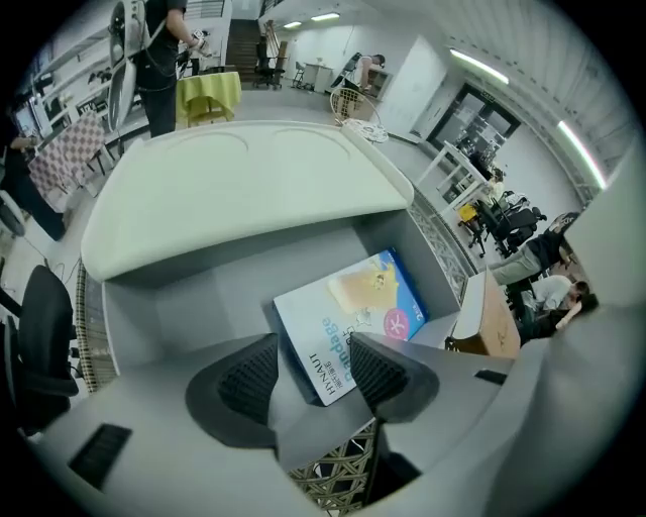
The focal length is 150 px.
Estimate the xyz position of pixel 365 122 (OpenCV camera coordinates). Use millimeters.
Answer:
(428, -1264, 1097)

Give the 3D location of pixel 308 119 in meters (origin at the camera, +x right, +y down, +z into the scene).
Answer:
(-0.184, -2.286, 1.974)

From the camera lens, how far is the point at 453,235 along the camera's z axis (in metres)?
0.281

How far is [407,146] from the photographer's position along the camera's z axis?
113.80 inches

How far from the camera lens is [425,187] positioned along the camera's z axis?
200.5cm

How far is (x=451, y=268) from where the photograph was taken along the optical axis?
0.240 m

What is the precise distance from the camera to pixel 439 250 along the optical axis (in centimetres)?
25.3

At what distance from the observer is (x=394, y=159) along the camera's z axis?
2140 mm

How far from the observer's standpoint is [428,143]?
3.415 meters

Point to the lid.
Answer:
(243,193)

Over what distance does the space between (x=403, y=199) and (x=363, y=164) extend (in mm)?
52

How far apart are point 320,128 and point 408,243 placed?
0.545 feet

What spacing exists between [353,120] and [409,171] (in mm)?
1569

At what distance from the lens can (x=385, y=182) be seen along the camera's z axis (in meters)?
0.128
